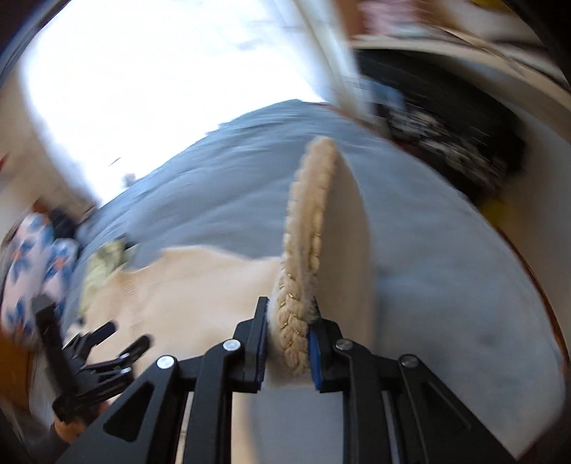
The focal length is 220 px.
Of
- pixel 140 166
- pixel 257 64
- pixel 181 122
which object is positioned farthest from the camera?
pixel 140 166

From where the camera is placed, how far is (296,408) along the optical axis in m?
0.220

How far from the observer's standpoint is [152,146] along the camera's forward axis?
108.0 cm

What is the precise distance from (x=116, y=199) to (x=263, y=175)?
1.198 metres

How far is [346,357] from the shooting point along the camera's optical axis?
0.066 metres

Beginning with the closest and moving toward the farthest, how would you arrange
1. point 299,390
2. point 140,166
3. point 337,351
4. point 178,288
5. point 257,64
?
point 337,351 → point 299,390 → point 178,288 → point 257,64 → point 140,166

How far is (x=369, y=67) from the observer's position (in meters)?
0.641

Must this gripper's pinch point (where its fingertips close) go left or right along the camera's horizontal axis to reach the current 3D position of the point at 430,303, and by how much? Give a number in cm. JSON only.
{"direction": "right", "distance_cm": 19.4}

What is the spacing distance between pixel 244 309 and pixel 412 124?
810 mm

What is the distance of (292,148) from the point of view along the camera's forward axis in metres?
0.599

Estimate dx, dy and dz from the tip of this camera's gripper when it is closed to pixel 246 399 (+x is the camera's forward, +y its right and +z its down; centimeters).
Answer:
(11.6, -5.6, 17.5)

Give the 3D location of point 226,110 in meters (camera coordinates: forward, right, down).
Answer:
(1.002, -0.331, -0.748)

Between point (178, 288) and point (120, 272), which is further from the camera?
point (120, 272)

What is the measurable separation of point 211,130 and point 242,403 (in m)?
1.275

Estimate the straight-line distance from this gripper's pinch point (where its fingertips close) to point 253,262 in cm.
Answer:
27.8

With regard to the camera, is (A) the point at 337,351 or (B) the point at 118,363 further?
(B) the point at 118,363

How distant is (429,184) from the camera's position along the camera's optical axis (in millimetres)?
358

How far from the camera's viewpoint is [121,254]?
1.815 ft

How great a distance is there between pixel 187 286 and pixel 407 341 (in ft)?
1.309

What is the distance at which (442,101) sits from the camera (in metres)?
0.443

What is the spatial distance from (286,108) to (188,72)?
1.859ft

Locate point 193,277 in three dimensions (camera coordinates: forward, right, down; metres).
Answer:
(0.422, -0.192, 0.064)

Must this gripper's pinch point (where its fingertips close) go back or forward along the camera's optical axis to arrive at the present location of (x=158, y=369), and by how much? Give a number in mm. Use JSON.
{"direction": "back", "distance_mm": 75}

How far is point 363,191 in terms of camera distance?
40.7 cm

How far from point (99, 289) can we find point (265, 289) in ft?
1.927

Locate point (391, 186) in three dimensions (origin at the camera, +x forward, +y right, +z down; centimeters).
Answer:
(38.6, 20.8, -11.8)

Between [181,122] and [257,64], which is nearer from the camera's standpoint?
[257,64]
